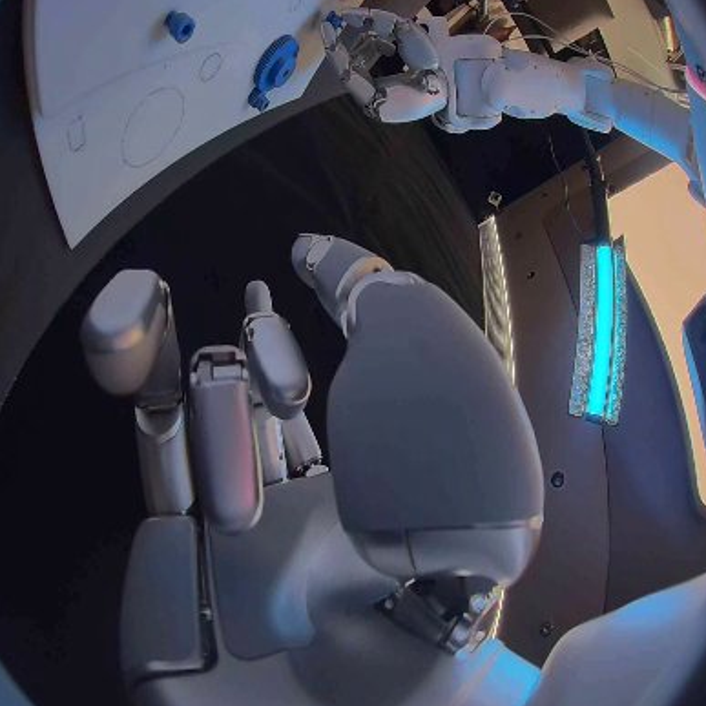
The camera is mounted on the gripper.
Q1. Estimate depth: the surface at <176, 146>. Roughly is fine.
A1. 16 centimetres, roughly.

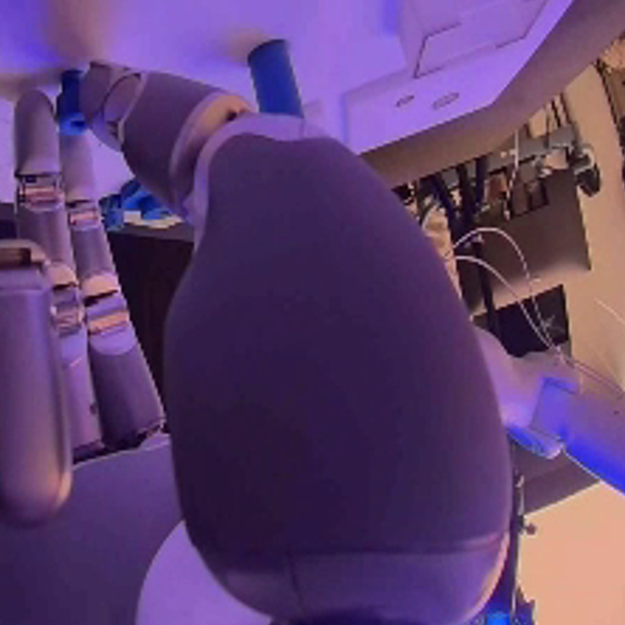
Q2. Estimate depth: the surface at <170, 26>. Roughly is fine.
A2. 10 centimetres, roughly.

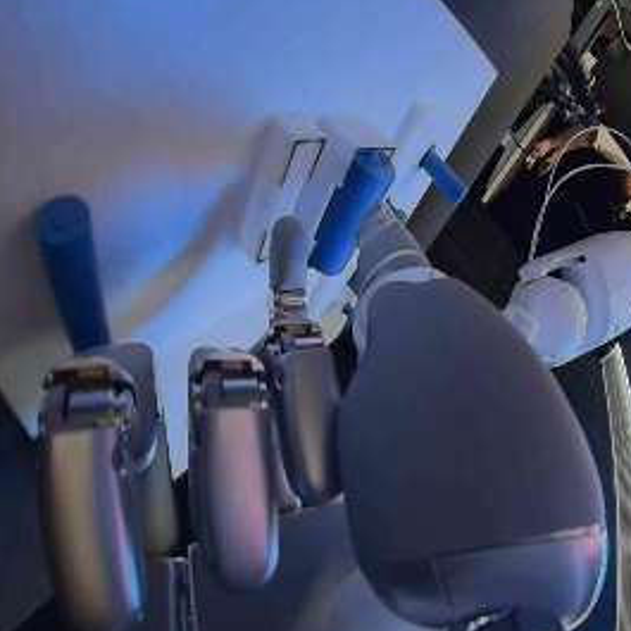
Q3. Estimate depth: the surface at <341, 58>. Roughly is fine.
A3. 11 centimetres, roughly.

